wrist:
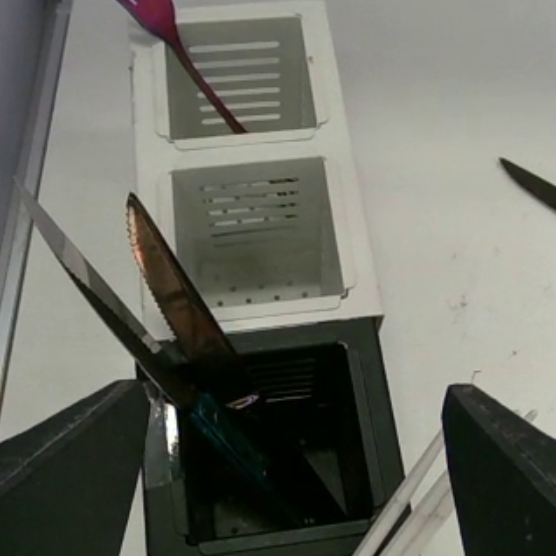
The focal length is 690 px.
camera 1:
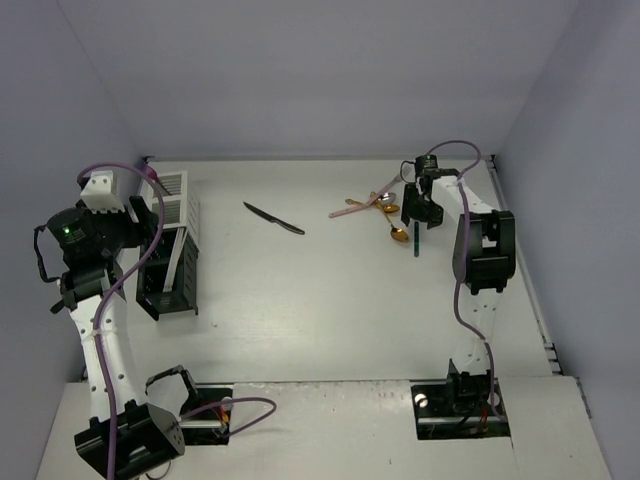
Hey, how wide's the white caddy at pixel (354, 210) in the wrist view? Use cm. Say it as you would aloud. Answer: eleven centimetres
